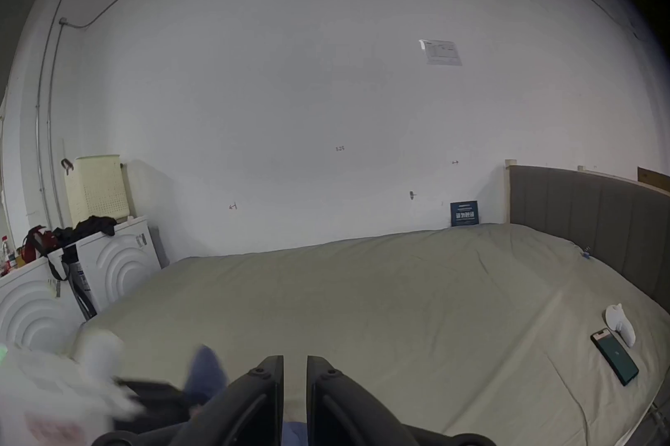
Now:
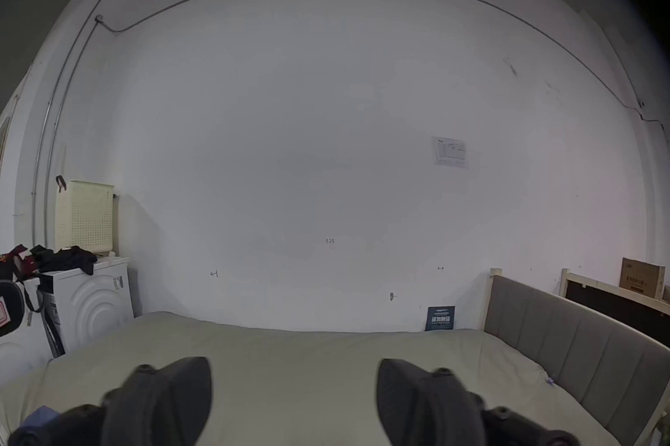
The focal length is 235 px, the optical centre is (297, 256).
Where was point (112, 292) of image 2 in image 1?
[137, 250]
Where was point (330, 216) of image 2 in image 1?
[335, 125]
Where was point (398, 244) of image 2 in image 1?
[407, 142]
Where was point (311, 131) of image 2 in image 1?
[299, 53]
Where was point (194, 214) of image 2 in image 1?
[202, 155]
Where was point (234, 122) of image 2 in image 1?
[222, 63]
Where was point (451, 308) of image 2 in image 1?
[474, 203]
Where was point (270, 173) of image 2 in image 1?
[268, 98]
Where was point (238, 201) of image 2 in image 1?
[242, 131]
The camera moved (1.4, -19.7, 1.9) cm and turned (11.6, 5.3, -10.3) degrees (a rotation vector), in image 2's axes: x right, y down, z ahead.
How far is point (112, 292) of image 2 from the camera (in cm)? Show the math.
Same point in image 1: (137, 250)
Lens distortion: too large to triangulate
Estimated depth ≈ 110.1 cm
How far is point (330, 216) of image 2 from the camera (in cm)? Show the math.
Same point in image 1: (335, 125)
Lens distortion: too large to triangulate
Estimated depth ≈ 116.4 cm
